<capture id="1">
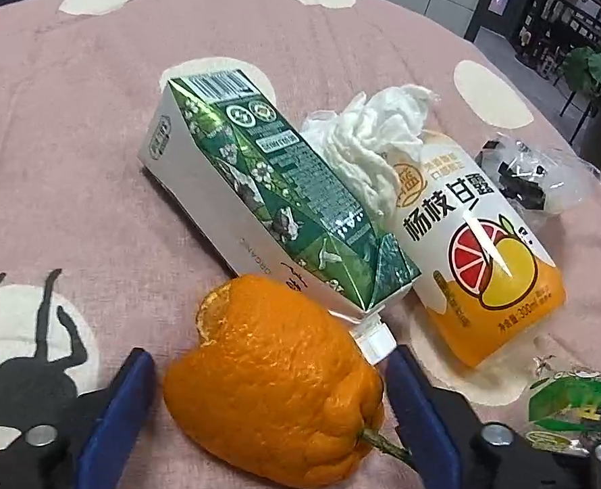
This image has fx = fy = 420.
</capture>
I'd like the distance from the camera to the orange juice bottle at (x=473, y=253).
6.2 in

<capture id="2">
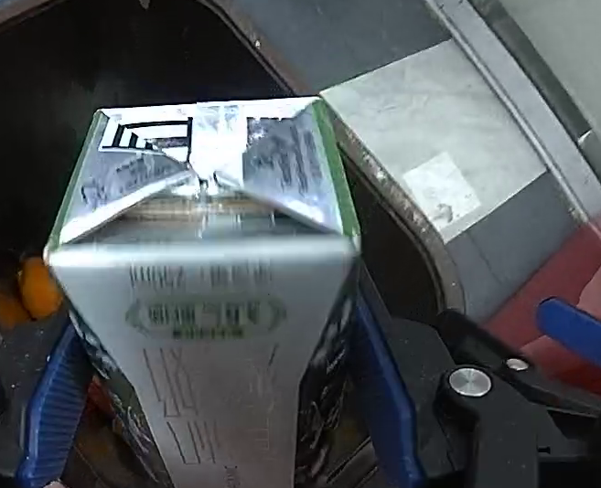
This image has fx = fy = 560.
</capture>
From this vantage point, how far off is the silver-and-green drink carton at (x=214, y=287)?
3.4 in

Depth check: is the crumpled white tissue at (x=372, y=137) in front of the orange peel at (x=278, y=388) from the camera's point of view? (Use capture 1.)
No

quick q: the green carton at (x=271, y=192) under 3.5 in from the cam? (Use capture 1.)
No

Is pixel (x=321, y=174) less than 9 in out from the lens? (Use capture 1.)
Yes

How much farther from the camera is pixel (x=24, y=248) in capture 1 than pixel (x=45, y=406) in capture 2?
2.5 in

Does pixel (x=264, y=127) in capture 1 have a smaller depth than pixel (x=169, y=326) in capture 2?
No

